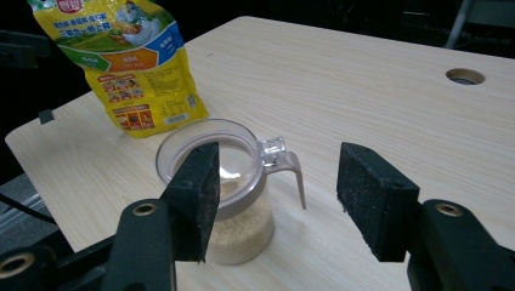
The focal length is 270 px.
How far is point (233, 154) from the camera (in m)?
0.217
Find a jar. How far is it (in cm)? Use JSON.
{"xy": [253, 159], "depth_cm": 20.3}
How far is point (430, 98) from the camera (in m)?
0.371
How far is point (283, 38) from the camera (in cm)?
58.3
